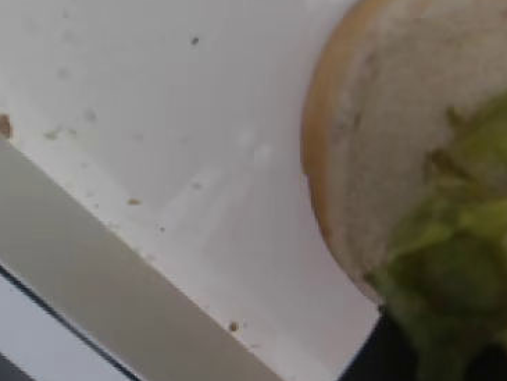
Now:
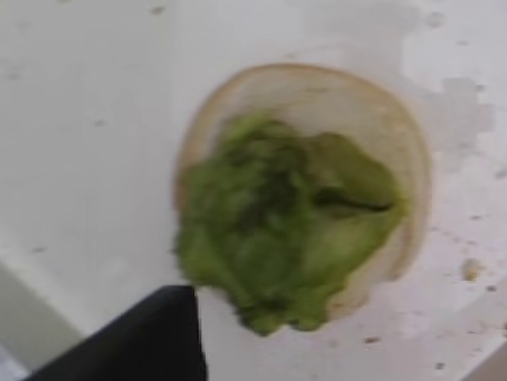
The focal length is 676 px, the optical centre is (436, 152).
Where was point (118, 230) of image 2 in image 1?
[233, 192]
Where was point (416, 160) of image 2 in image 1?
out of view
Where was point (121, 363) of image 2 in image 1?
on the gripper
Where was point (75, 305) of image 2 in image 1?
[186, 278]
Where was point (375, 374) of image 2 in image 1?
out of view
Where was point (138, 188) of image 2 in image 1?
[255, 140]
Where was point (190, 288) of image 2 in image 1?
on the gripper
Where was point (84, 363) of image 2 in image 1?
on the gripper
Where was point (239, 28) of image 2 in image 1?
out of view
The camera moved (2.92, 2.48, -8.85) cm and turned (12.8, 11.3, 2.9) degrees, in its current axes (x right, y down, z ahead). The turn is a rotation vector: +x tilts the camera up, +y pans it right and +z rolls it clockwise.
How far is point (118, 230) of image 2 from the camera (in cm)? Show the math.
Same point in image 1: (233, 192)
Lens distortion: small
Without the rotation = (233, 192) rotated by (-12.8, -11.3, -2.9) degrees = (70, 375)
Parallax in y = 375 - 230 = 145 px
Pixels from centre = 375 - 152 = 223 px
Depth = (focal length * move down - pixels from centre * move ahead) / parallax = (676 * 2.48 - 223 * (-8.85)) / 145 = (1676.48 - (-1973.55)) / 145 = 3650.03 / 145 = 25.2 cm
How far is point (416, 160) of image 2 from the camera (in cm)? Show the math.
Same point in image 1: out of view, so can't triangulate
Depth by eye: about 24.2 cm
